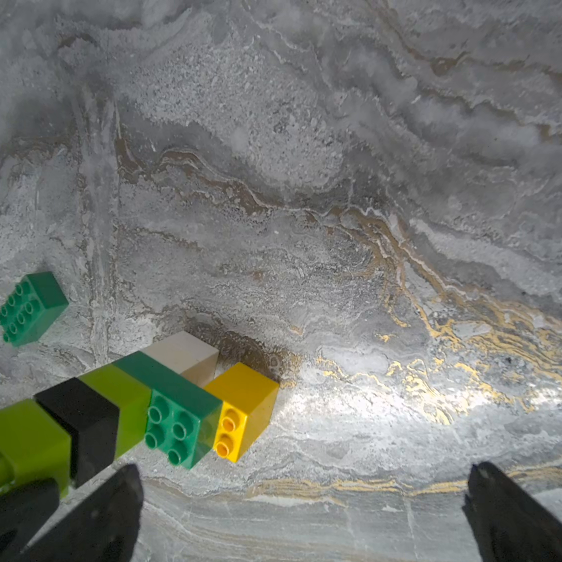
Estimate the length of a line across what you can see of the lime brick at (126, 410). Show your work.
Real size ≈ 4.3 cm
Endpoints: (106, 365), (141, 441)
Apparent size = √((141 − 106)² + (441 − 365)²) = 84 px
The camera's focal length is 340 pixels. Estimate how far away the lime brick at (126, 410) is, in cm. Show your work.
Distance = focal length × real size / apparent size = 340 × 4.3 / 84 = 17.4 cm
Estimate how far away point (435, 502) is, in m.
0.189
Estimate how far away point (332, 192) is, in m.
0.181
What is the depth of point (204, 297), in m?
0.226
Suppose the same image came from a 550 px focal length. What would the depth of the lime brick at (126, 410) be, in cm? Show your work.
Distance = focal length × real size / apparent size = 550 × 4.3 / 84 = 28.2 cm
